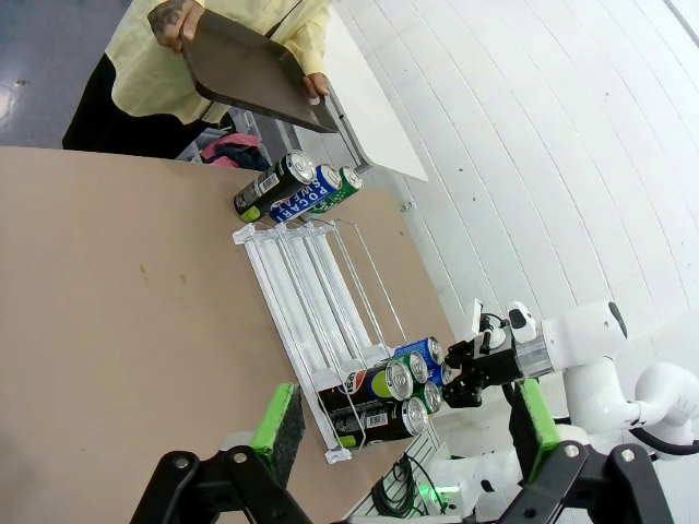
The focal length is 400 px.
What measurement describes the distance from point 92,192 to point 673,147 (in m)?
1.539

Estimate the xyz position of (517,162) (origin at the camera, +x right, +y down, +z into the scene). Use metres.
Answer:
(0.576, -0.359, 1.242)

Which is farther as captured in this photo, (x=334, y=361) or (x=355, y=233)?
(x=355, y=233)

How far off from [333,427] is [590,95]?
1297 mm

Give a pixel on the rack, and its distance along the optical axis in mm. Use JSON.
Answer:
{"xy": [316, 305], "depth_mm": 665}

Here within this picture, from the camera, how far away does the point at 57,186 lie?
0.367m

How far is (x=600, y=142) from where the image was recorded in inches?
43.10

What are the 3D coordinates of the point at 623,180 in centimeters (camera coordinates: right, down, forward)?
(90.7, -28.6, 107.0)

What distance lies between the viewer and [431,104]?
1.372 metres

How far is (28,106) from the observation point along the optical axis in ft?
3.620

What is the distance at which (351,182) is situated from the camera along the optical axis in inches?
26.59

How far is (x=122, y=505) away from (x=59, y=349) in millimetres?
168

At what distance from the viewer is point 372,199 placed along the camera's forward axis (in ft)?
3.433

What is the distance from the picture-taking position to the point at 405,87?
141.8cm

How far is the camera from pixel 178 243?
49.2 centimetres

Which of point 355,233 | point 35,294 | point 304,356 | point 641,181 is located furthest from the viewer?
point 641,181

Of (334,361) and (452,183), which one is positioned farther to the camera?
(452,183)

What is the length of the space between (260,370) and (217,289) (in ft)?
0.409
